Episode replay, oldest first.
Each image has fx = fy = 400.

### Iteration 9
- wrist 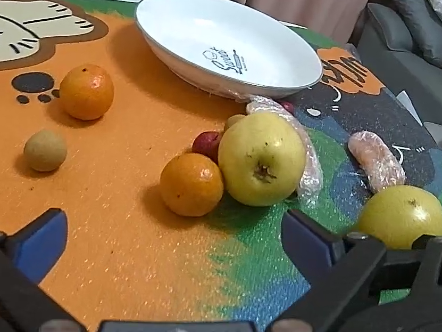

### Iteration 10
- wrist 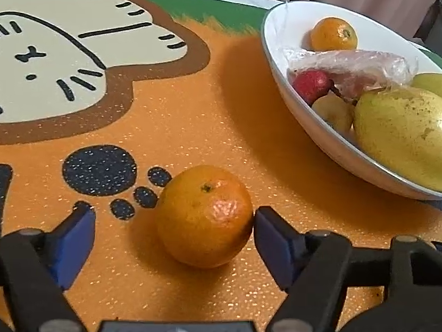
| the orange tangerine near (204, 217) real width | 4 centimetres. |
